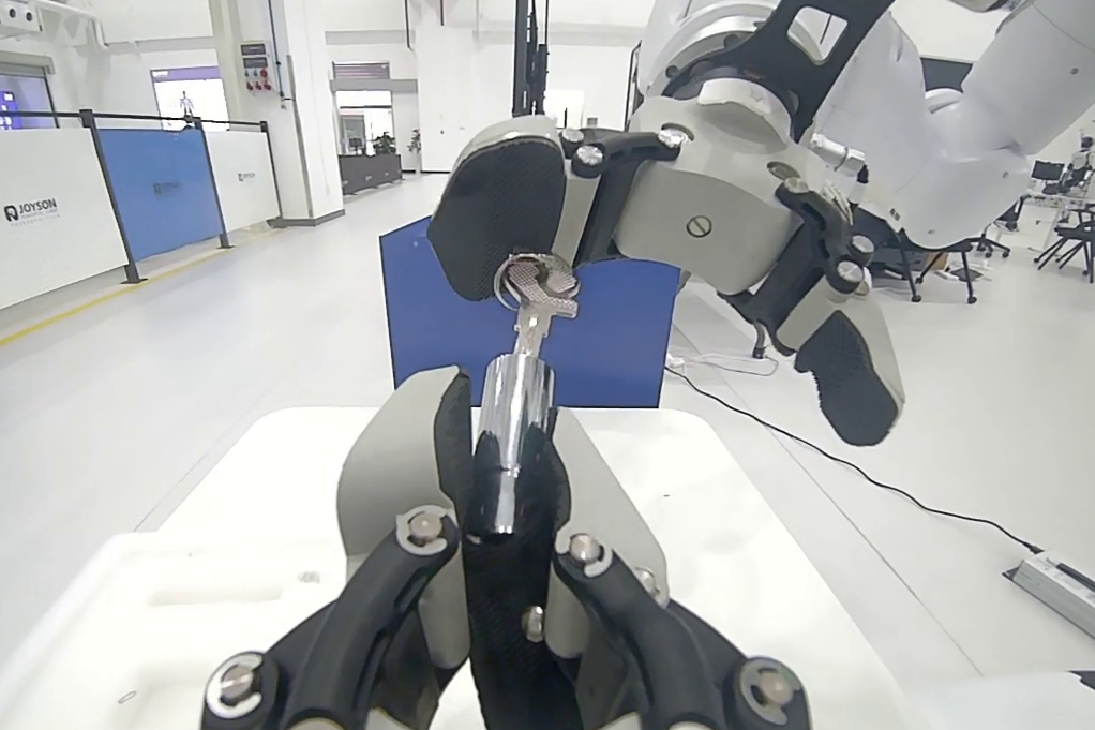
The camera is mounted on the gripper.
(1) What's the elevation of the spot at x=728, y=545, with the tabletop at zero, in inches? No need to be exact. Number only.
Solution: 0
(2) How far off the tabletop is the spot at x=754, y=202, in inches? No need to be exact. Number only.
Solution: 12
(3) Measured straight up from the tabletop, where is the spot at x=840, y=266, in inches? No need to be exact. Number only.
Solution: 11
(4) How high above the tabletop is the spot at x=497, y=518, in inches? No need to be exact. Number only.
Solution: 10
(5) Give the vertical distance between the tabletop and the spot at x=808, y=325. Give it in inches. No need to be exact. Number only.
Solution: 10
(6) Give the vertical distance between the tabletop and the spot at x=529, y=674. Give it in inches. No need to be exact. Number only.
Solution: 8
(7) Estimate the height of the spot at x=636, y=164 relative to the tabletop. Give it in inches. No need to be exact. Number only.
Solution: 12
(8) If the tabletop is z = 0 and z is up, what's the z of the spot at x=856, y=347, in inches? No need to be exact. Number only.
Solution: 10
